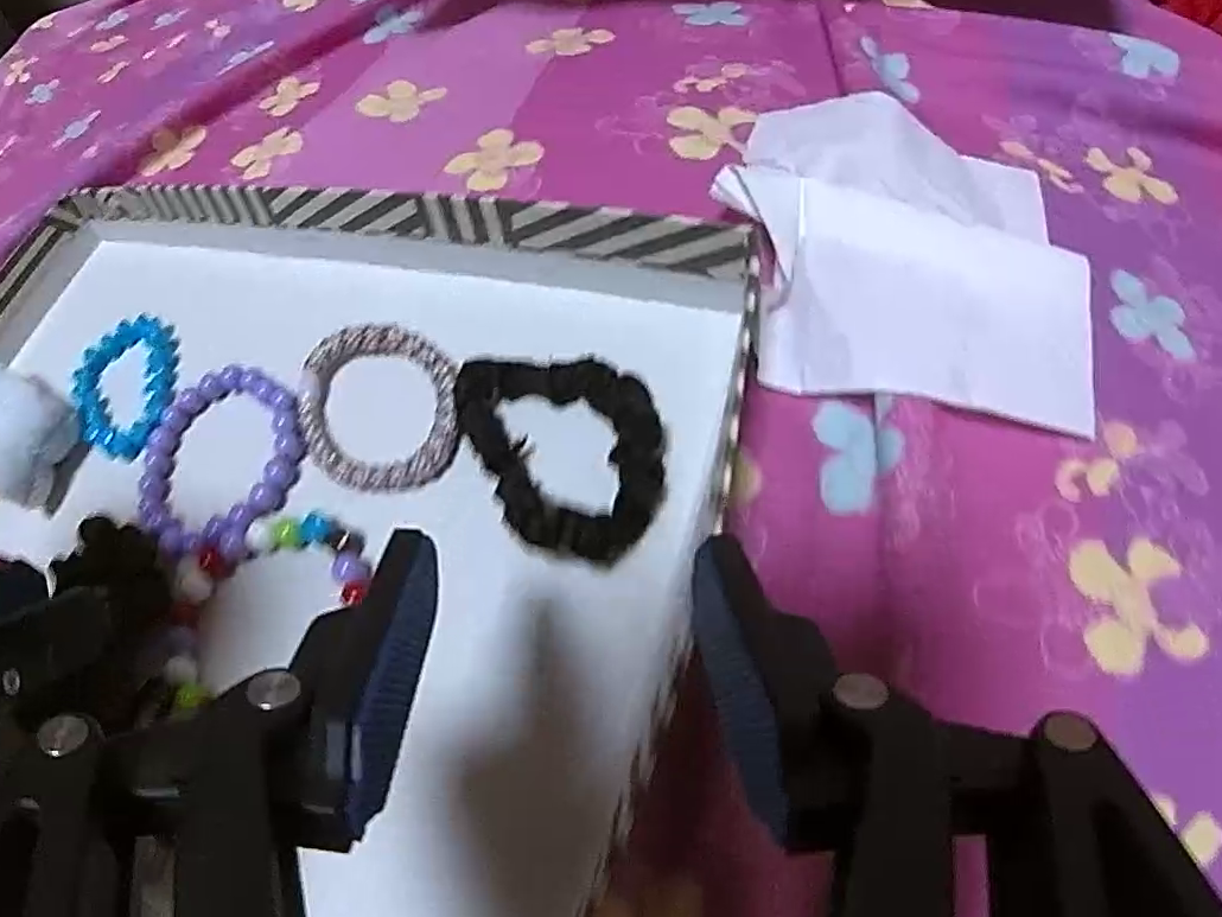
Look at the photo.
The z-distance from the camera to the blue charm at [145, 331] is 0.263 m.
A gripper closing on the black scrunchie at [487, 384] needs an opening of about 0.050 m.
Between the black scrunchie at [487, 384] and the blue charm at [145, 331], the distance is 0.157 m.
